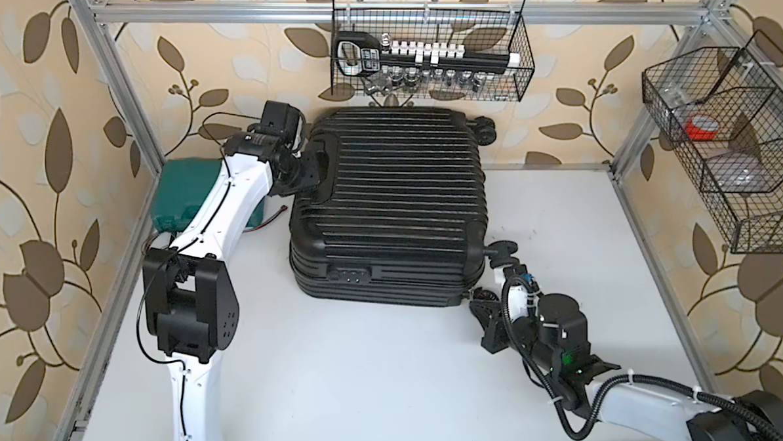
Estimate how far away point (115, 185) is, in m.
1.094
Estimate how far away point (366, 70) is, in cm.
90.0
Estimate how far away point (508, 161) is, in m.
1.266
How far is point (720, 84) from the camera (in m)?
0.879
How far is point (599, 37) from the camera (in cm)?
99.7
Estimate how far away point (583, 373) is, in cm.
67.4
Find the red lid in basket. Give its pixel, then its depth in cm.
(703, 127), 82.6 cm
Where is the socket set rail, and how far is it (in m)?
(434, 59), 0.828 m
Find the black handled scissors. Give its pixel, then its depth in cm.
(353, 59), 88.2 cm
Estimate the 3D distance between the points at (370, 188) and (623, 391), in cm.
51.6
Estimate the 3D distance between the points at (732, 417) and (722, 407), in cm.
1.4
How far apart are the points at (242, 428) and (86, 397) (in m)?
0.307
